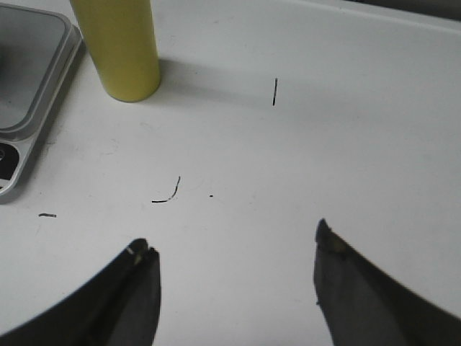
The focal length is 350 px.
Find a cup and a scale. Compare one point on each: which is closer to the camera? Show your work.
Cup: at (116, 27), depth: about 28.7 cm
Scale: at (40, 42), depth: about 35.7 cm
Compare the depths: 28.7 < 35.7
Closer: cup
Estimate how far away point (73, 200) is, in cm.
33.0
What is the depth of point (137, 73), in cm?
34.4
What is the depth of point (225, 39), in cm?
43.1
